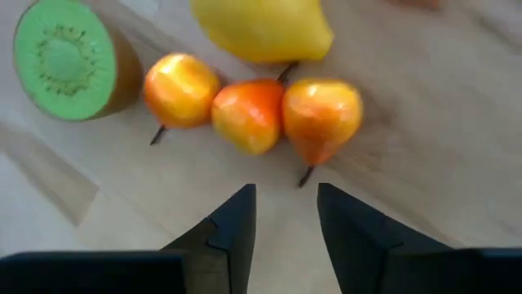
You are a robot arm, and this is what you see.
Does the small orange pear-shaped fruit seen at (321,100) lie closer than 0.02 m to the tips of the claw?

No.

